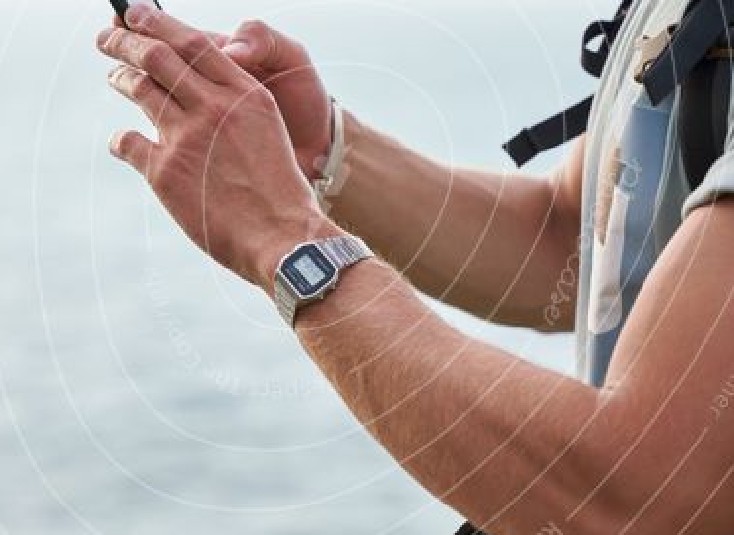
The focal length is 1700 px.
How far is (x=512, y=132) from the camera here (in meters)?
1.59

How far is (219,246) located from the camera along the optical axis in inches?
45.1

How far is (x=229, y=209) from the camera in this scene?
1.14 meters

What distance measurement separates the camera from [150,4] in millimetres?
1236

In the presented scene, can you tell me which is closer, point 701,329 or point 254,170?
point 701,329

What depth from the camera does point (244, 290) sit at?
4.66 metres

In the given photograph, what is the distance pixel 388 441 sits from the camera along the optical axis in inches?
40.7

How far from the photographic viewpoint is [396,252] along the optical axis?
1.56 m

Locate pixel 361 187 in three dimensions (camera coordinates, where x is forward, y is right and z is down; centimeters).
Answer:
(153, -1, -7)

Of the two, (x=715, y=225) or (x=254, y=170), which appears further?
(x=254, y=170)

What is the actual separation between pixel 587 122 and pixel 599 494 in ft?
1.99

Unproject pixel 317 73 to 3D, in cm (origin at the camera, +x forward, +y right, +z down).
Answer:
(149, -4, -17)

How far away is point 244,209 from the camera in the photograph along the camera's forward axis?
1.14 meters

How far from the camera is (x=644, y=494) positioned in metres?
0.97

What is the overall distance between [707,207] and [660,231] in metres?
0.16

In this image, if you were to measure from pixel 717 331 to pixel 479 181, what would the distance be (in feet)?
2.19

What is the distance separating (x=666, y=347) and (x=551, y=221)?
0.64 m

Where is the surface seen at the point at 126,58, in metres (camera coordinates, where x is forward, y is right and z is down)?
(1.20, -0.17, -0.15)

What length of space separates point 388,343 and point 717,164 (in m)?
0.23

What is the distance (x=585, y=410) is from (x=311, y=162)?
0.57 meters
